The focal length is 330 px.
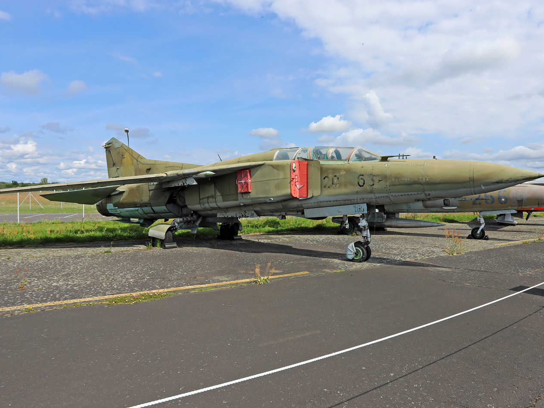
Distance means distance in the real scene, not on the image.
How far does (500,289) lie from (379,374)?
4.30m

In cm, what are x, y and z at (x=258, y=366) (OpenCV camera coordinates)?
(-12, 160, 334)

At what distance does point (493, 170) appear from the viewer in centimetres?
664

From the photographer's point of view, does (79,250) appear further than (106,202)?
No

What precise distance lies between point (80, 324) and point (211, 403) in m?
2.81

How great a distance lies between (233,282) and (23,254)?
7875mm

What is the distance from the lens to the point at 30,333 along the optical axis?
438 cm

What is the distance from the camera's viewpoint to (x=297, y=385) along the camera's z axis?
117 inches

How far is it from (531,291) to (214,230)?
588 inches

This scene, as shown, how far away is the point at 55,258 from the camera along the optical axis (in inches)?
395

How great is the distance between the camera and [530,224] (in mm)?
21054

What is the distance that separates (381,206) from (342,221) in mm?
6606

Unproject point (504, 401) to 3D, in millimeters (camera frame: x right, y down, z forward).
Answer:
(1910, 1620, 2644)

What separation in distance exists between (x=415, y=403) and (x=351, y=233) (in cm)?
1391

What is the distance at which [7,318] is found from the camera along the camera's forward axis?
4945mm

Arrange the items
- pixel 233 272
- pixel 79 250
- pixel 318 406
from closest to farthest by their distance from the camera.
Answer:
pixel 318 406 → pixel 233 272 → pixel 79 250

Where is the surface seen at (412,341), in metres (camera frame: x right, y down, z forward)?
(1.65, 1.60, 3.83)

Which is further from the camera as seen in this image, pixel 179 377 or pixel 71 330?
pixel 71 330

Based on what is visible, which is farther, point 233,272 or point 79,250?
point 79,250

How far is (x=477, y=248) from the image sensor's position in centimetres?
1163

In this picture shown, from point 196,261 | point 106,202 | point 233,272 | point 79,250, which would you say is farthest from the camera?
point 106,202

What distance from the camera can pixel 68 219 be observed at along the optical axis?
90.4 ft

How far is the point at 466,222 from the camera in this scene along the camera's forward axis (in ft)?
73.9
